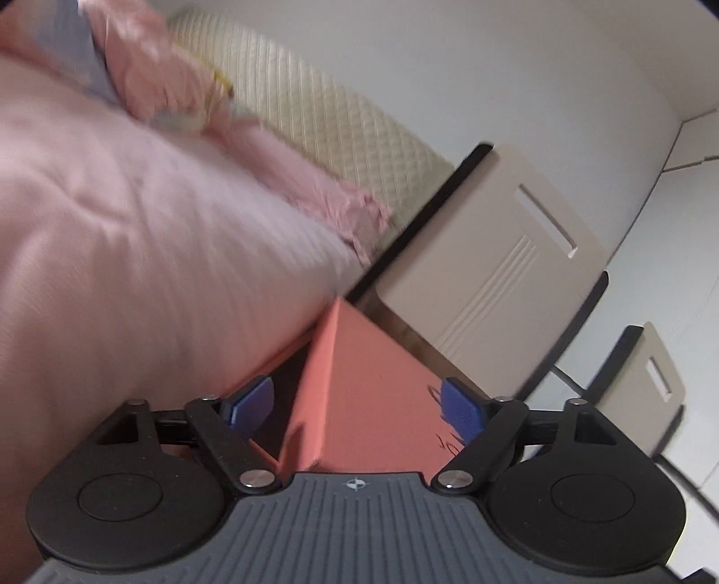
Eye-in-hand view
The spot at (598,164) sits 116 centimetres from the camera.
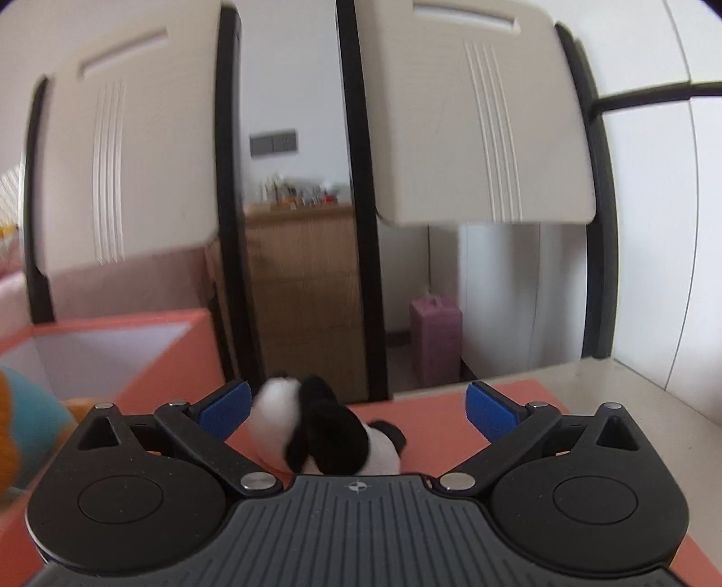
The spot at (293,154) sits 109 centimetres from the camera.
